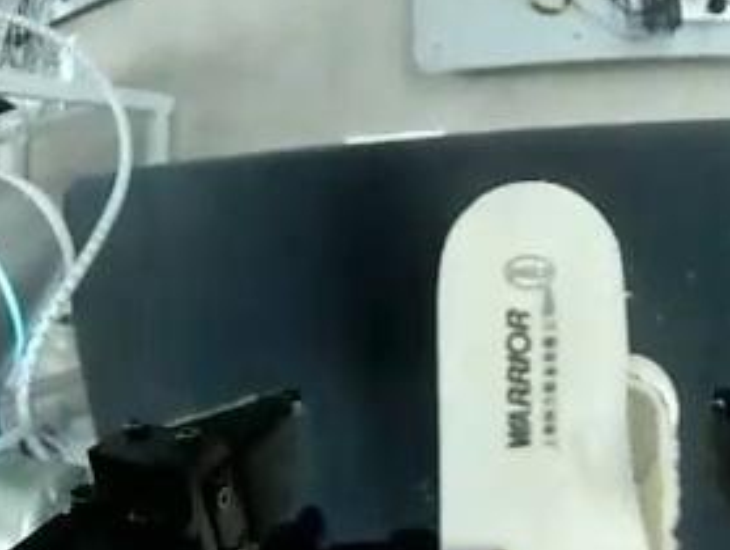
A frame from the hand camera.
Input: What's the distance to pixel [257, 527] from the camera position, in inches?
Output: Roughly 3.4in from the viewpoint.
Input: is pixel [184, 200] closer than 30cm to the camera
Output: No
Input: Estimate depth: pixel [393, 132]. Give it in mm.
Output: Roughly 1171mm.
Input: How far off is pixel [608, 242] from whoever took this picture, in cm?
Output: Roughly 17.9cm from the viewpoint.
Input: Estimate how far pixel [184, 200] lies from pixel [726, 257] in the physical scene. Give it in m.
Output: approx 0.441m
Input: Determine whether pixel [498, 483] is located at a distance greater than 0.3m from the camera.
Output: No
